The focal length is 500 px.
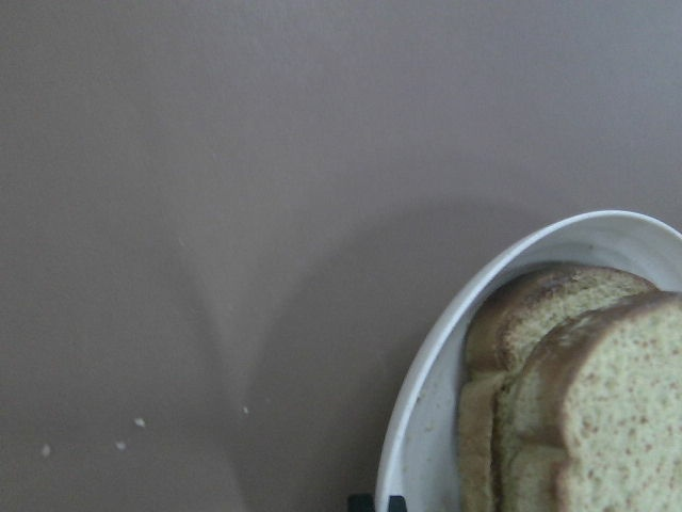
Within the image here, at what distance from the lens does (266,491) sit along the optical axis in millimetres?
178

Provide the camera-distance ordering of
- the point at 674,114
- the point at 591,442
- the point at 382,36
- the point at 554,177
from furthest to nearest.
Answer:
the point at 674,114 > the point at 554,177 > the point at 382,36 > the point at 591,442

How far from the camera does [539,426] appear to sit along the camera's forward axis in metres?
0.15

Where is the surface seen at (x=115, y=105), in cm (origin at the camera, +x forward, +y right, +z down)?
(17.4, -7.9, -5.4)

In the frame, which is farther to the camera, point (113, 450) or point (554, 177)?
point (554, 177)

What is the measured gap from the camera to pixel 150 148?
6.96 inches

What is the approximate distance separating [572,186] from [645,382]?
0.11 meters

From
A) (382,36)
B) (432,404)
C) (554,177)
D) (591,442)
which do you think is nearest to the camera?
(591,442)

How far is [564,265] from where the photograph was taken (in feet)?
0.64

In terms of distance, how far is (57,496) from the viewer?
15.7 centimetres

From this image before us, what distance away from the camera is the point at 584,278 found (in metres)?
0.18

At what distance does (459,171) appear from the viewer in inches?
8.64

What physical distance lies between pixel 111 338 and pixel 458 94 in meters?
0.17

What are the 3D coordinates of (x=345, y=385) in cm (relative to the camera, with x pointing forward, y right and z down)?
(19.2, 0.2, 4.9)

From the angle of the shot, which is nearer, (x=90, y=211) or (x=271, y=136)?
(x=90, y=211)

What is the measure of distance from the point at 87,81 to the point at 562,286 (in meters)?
0.18

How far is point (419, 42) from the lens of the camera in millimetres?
219

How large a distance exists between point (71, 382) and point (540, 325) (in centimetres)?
15.8

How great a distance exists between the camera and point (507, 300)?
181 mm

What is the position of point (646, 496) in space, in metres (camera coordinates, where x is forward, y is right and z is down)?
(0.156, 0.097, 0.075)

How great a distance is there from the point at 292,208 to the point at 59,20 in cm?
10.3

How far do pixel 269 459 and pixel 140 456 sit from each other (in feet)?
0.14
